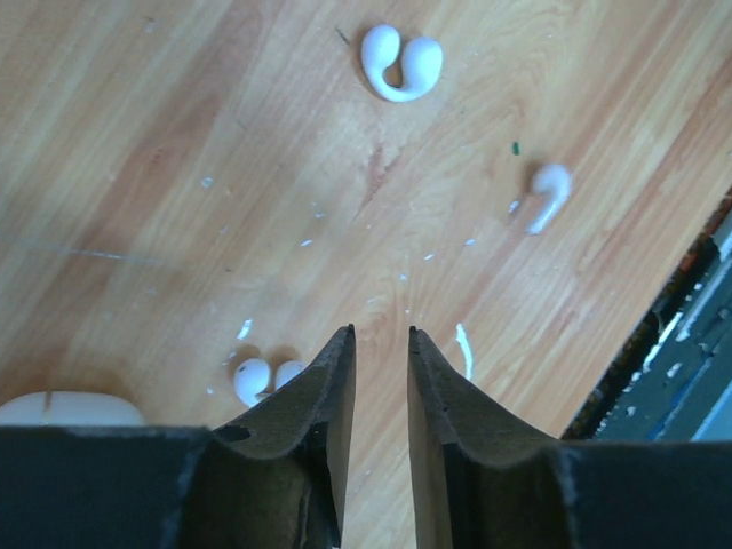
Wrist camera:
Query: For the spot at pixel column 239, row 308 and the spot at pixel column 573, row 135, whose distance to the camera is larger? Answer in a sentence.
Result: Ranking the spot at pixel column 239, row 308 and the spot at pixel column 573, row 135 by depth, the farther comes out as the spot at pixel column 573, row 135.
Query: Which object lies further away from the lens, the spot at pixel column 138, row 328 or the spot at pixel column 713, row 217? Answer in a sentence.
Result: Looking at the spot at pixel column 138, row 328 and the spot at pixel column 713, row 217, the one further back is the spot at pixel column 713, row 217.
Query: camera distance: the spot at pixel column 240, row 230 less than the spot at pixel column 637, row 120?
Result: yes
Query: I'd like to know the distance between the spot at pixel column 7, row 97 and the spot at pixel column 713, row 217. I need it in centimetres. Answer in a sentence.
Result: A straight line from the spot at pixel column 7, row 97 to the spot at pixel column 713, row 217 would be 36.4 cm long.
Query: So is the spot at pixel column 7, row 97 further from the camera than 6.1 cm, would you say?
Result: yes
